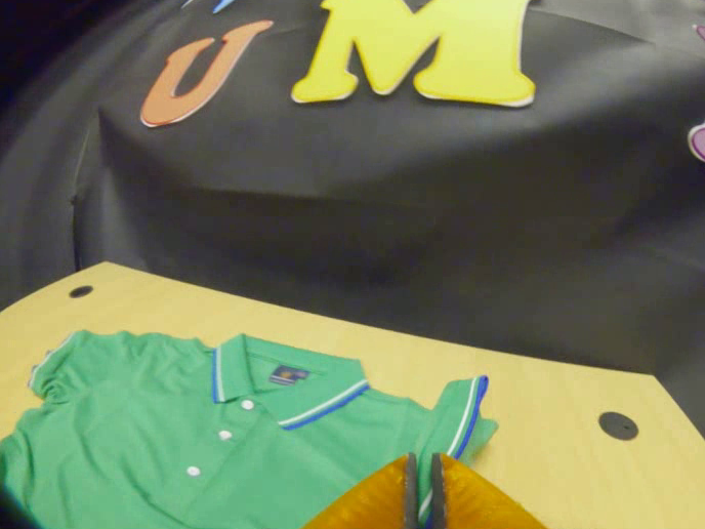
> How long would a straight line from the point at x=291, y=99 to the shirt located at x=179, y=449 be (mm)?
503 millimeters.
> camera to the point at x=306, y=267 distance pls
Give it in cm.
49.2 centimeters.
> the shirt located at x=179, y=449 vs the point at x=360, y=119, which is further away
The point at x=360, y=119.
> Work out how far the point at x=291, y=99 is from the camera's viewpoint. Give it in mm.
436 millimeters.
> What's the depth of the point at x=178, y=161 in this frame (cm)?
53.1 centimeters.
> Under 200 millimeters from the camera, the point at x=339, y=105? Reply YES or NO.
NO.
